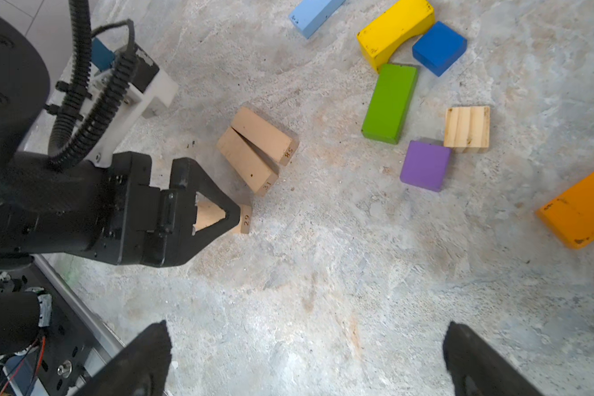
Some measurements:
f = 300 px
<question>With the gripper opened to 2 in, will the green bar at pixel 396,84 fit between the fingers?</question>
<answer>yes</answer>
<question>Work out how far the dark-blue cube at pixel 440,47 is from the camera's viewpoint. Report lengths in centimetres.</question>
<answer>In this image, the depth of the dark-blue cube at pixel 440,47 is roughly 24.1 cm.</answer>
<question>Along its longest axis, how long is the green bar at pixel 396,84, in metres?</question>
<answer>At its longest, the green bar at pixel 396,84 measures roughly 0.063 m.</answer>
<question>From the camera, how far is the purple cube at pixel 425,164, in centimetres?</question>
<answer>From the viewpoint of this photo, the purple cube at pixel 425,164 is 22.5 cm away.</answer>
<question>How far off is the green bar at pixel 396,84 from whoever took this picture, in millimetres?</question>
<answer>The range from the camera to the green bar at pixel 396,84 is 248 mm.</answer>
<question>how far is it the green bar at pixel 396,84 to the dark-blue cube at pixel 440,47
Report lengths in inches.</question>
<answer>The estimated distance from the dark-blue cube at pixel 440,47 to the green bar at pixel 396,84 is 1.7 in.</answer>
